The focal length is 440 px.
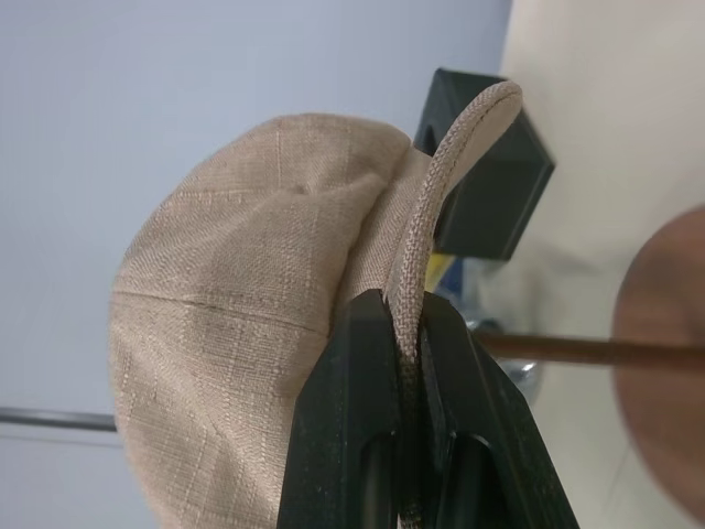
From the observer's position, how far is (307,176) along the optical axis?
0.145m

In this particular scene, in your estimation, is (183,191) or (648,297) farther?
(648,297)

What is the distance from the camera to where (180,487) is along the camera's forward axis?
10.9 centimetres

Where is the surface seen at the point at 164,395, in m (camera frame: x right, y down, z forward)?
(-0.051, 0.035, 0.117)

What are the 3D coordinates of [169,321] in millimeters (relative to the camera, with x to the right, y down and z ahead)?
(-46, 14, 110)

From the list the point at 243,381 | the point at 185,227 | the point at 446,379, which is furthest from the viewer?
the point at 185,227

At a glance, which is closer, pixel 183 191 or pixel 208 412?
pixel 208 412

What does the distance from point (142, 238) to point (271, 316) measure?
6.5 cm

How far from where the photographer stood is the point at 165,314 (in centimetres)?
11.1

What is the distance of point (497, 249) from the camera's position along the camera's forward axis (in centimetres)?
49.0

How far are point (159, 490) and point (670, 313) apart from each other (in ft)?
0.814

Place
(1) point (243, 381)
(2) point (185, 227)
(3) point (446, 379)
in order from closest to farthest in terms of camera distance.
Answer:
(3) point (446, 379), (1) point (243, 381), (2) point (185, 227)

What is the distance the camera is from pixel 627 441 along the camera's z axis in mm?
266

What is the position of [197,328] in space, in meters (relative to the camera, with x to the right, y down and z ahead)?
(-0.037, 0.015, 0.104)

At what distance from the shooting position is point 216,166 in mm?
158

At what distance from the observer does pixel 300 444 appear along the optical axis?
5.9 cm

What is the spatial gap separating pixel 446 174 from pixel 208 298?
6.3 cm

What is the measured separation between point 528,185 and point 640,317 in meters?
0.209

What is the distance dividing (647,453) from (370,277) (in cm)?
23.6

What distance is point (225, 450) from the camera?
0.109 meters

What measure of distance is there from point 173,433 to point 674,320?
240mm

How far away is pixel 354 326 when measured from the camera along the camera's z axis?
0.072 m
